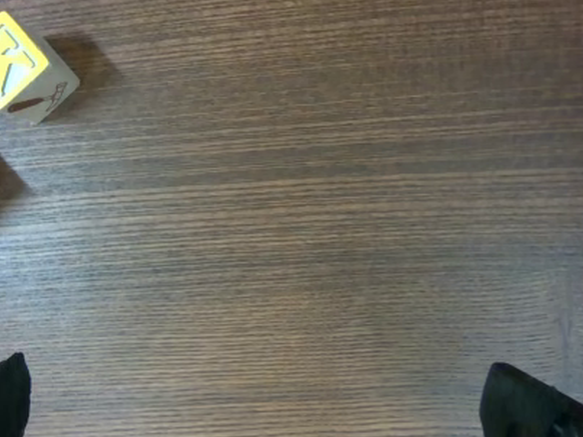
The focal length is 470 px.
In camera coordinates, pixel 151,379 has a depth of 21 cm.
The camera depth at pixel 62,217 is 21 cm.
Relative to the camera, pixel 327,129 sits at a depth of 21 cm.
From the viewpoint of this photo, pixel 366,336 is 21 cm away.
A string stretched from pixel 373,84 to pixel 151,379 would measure 17 cm.
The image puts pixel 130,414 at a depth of 21 cm.
